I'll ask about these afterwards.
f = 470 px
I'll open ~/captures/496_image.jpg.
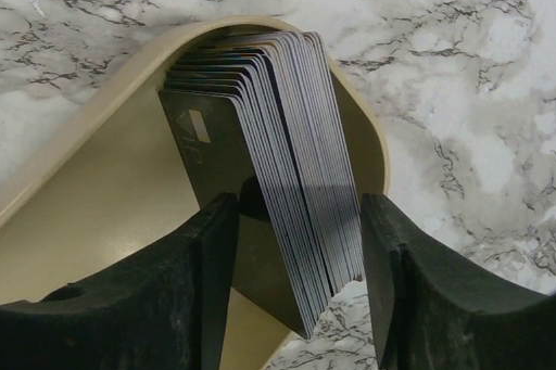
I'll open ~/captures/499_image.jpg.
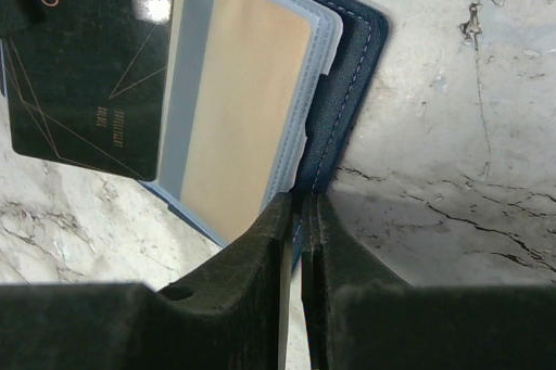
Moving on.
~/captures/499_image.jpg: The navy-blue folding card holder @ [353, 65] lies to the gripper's right.
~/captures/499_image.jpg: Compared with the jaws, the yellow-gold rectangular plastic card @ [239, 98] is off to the left.
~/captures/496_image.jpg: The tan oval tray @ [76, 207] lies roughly 80 mm from the fingertips.
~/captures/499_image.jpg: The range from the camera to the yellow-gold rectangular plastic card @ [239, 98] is 142 mm.
